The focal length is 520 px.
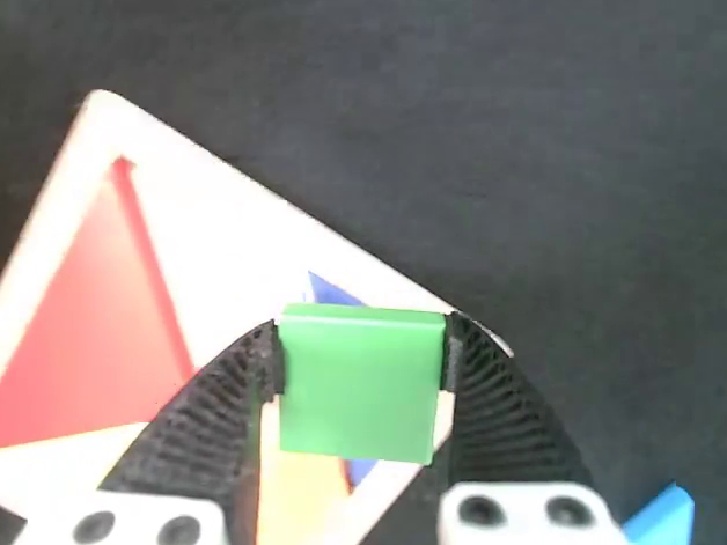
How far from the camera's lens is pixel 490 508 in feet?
0.257

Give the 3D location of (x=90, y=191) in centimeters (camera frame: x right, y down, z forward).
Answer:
(-6.8, -2.0, 13.0)

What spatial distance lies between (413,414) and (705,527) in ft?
0.404

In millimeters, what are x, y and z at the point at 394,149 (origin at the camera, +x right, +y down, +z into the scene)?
(8, -32, 135)

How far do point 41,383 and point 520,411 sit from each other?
0.127 metres

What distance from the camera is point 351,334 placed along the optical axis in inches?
4.75

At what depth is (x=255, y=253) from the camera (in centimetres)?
13.9

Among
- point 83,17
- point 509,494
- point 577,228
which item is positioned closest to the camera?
point 509,494

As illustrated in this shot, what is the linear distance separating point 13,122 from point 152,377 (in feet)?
0.242

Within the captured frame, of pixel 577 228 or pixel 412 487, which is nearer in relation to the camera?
pixel 577 228

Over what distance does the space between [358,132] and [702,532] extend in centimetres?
17.2

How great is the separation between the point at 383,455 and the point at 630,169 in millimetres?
98

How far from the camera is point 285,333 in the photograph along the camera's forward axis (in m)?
0.122

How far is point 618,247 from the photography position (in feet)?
0.478

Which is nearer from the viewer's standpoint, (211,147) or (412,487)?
(211,147)

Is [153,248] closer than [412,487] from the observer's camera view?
Yes

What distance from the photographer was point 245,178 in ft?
0.438

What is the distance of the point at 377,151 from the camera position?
0.442 ft

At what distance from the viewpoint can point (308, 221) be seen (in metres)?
0.136

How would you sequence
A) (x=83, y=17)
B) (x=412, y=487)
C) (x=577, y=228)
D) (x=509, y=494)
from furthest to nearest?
(x=412, y=487) → (x=577, y=228) → (x=83, y=17) → (x=509, y=494)

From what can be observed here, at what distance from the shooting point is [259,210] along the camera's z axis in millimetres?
135

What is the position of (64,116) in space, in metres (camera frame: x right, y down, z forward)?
(-0.074, -0.038, 0.128)

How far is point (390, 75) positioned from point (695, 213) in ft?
0.297
